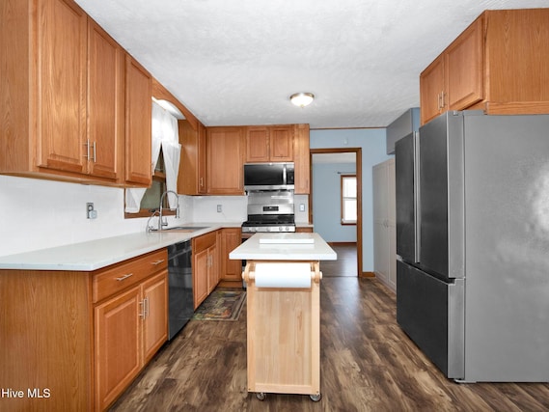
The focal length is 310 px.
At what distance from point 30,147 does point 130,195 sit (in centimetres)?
137

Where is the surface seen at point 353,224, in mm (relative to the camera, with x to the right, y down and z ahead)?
(2234, 520, 8698)

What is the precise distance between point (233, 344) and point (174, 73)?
2.39 meters

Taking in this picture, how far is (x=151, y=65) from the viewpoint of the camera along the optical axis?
2.56m

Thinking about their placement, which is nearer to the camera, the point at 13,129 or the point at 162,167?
the point at 13,129

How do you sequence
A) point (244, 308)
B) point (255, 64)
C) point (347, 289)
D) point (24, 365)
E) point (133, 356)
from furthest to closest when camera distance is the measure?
point (347, 289)
point (244, 308)
point (255, 64)
point (133, 356)
point (24, 365)

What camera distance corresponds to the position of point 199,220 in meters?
4.81

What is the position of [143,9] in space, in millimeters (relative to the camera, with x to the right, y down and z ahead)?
(-791, -1185, 1837)

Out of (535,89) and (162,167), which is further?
(162,167)

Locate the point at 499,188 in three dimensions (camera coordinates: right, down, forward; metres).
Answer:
(1.38, -0.11, 1.89)

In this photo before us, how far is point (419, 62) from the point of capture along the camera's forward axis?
2.56m

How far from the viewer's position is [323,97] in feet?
11.0

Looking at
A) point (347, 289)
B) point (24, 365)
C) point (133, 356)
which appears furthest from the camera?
point (347, 289)

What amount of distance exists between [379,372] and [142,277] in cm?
170

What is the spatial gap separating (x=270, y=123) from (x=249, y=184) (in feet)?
3.06

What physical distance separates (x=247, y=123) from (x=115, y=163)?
2508 millimetres

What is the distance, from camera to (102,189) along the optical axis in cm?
247

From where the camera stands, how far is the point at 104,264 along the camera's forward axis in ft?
4.94

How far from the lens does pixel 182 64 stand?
2556 millimetres

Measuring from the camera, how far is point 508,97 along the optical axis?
75.4 inches

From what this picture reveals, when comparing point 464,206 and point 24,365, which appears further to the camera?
point 464,206

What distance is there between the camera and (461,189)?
190 centimetres

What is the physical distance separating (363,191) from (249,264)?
3.42m
